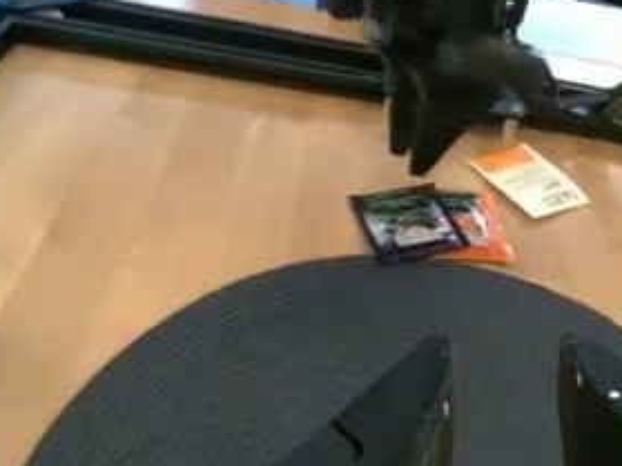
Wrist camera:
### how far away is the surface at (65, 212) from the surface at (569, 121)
approx 42 centimetres

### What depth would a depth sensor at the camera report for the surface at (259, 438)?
36 centimetres or so.

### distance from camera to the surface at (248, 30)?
67 centimetres from the camera.

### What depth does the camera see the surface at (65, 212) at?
The surface at (65, 212) sits about 48 centimetres away.

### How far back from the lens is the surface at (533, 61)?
It's 38 centimetres away.

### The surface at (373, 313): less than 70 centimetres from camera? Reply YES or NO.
YES.

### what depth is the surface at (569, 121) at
Maybe 62 centimetres.

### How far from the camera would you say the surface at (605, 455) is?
Somewhere near 8 centimetres.

